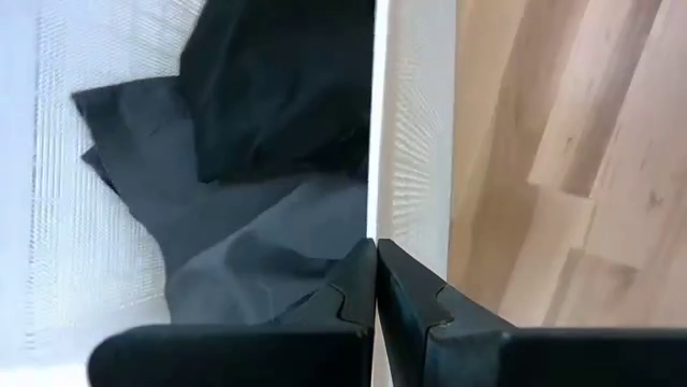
Can you tell how far the surface at x=485, y=319 is from the camera (centimetres)? -> 6.0
What's the camera's distance to the surface at x=540, y=318 (centimetres)? -> 28.6
Is the surface at x=611, y=57 at less than 20 cm from the camera? Return a boolean. -> false
how far away is the surface at x=584, y=204 from the camera in this shot
Report lengths in centimetres. -> 27.2
Can you tell how far the surface at x=549, y=204 is from the camera (centimetres)? -> 28.3
